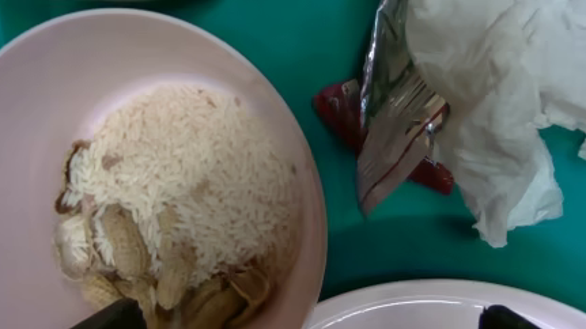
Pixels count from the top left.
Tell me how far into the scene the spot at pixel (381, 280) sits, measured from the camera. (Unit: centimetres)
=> Around 16.0cm.
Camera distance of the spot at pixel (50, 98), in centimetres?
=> Around 14.5cm.
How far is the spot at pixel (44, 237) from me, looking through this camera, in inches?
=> Around 6.4in.
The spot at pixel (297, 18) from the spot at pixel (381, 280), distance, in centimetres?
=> Around 10.0cm.
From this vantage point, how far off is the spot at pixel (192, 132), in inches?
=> Around 6.3in.
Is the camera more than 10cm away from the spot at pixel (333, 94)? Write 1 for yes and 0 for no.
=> 1
